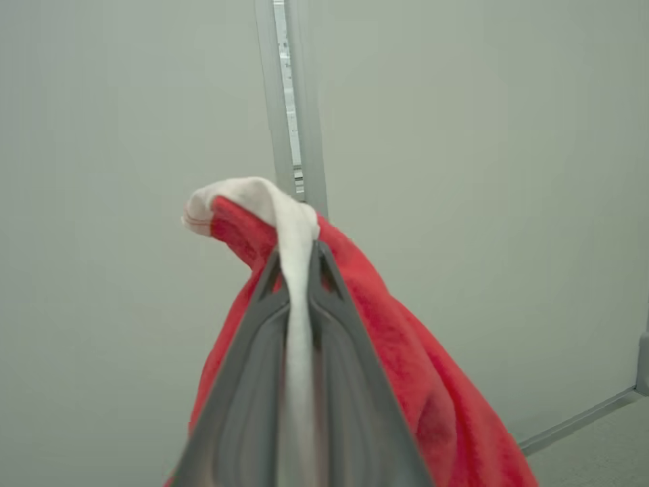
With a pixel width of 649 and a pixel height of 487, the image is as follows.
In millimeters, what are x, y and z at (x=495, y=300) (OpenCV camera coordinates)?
(360, 120, 733)

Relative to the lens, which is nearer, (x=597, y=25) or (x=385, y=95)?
(x=385, y=95)

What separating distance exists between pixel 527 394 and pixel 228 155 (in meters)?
0.84

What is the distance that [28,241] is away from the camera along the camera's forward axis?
41.2cm

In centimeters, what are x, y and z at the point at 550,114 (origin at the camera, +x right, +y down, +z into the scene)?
(47.6, -27.3, 72.2)

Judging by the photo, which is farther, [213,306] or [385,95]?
[385,95]

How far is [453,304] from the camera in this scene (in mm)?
692

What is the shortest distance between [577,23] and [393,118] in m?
0.51

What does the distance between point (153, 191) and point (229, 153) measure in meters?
0.13

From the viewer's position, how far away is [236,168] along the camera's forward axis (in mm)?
505

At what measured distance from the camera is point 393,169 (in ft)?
1.99

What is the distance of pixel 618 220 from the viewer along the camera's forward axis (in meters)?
0.84

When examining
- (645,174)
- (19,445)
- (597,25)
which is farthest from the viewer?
(645,174)

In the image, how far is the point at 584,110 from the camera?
75.6 cm

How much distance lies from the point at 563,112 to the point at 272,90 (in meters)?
0.64

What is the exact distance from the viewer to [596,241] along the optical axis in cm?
82.3

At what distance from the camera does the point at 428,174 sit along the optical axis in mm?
635
